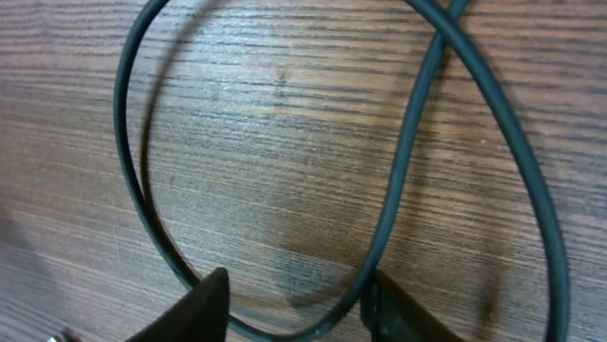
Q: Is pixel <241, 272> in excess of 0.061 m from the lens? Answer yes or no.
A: Yes
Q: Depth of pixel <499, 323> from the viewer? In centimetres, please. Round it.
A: Seen from the camera, pixel <499, 323> lies at a depth of 9 cm.
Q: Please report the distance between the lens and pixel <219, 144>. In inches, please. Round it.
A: Relative to the camera, pixel <219, 144> sits at a depth of 4 in.
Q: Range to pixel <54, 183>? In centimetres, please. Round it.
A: The range from the camera to pixel <54, 183> is 14 cm.
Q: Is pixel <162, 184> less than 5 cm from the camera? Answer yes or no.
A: No
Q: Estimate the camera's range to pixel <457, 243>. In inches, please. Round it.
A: The camera is separated from pixel <457, 243> by 4 in.
